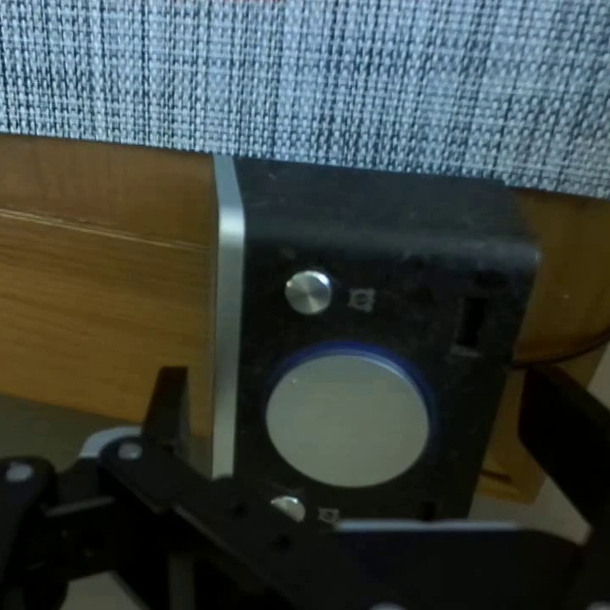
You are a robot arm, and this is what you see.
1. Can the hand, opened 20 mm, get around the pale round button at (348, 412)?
No
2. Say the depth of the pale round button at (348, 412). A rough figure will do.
Approx. 144 mm
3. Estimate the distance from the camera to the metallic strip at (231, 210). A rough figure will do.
Approx. 136 mm
